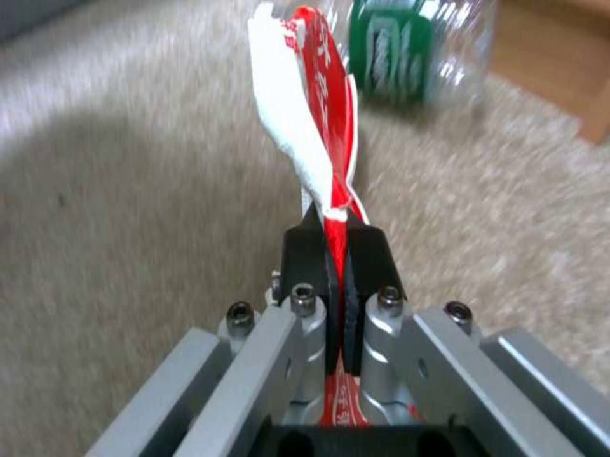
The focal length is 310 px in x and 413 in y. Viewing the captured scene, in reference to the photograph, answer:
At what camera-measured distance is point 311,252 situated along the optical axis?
108 millimetres

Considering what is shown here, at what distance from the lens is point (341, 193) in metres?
0.116

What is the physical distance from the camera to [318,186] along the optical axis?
11.5 centimetres

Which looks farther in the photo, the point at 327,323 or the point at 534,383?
the point at 327,323

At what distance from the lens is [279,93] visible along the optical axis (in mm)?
111

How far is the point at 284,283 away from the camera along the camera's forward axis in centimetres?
9.8

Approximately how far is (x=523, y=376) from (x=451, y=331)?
0.017m

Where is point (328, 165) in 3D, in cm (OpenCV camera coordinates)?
(0.9, -1.8, 11.6)

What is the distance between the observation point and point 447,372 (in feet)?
0.222

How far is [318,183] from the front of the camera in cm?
11.5

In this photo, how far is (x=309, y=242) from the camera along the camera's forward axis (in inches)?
4.38

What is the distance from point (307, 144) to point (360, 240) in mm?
33

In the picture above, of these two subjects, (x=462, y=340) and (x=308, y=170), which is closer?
(x=462, y=340)

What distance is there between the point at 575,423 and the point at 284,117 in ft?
0.325

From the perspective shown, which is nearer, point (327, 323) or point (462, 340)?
point (462, 340)

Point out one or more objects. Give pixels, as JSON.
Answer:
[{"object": "bottle", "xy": [406, 54]}, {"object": "snack wrapper", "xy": [318, 127]}]

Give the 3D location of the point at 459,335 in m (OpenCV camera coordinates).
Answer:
(0.037, 0.019, 0.074)
